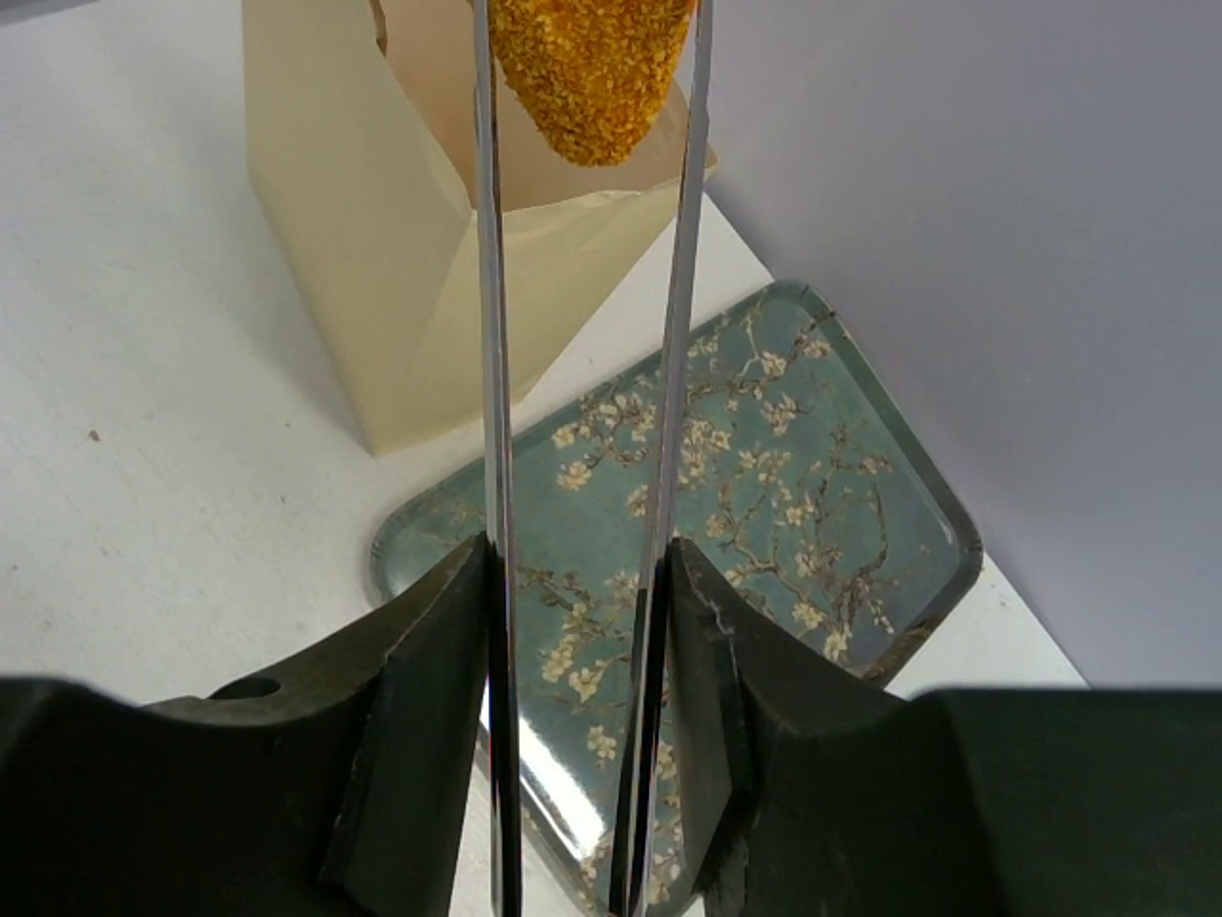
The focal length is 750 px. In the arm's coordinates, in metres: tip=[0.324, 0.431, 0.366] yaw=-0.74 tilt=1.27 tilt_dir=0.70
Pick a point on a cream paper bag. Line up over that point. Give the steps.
Cream paper bag: pixel (382, 249)
Where the gripper would land: (382, 678)
Offset right in the image: about -0.039 m
Offset up in the image: about 0.160 m
Image right, in the arm's axes = (cos(yaw), sin(yaw)) = (cos(-0.74), sin(-0.74)) = (0.738, -0.674)
Image up, in the arm's axes = (-sin(yaw), cos(yaw)) = (0.674, 0.738)
Move = offset right * image right + offset up * image up = -0.039 * (0.738, -0.674) + 0.160 * (0.674, 0.738) = (0.079, 0.144) m
New position = tip + move = (0.324, 0.431) + (0.079, 0.144) = (0.403, 0.575) m
Distance to move = sqrt(0.079^2 + 0.144^2) = 0.164 m
Lined up to begin with (within 0.02 m)? 0.164 >= 0.02, so no
